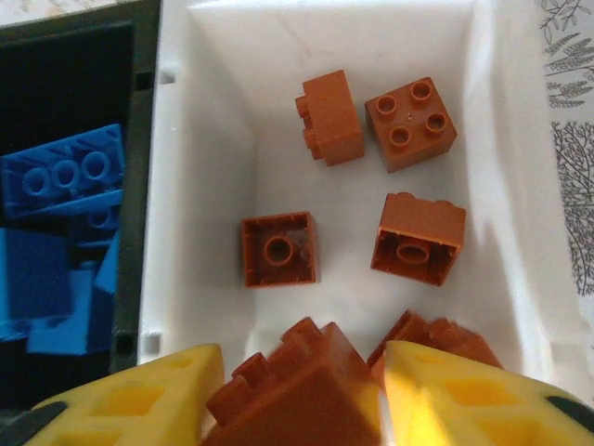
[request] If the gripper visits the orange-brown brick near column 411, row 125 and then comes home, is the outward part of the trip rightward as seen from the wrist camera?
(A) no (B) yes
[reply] B
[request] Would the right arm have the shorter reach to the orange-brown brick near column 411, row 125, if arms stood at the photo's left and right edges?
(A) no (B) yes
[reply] B
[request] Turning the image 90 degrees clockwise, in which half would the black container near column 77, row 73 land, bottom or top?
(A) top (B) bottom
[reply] A
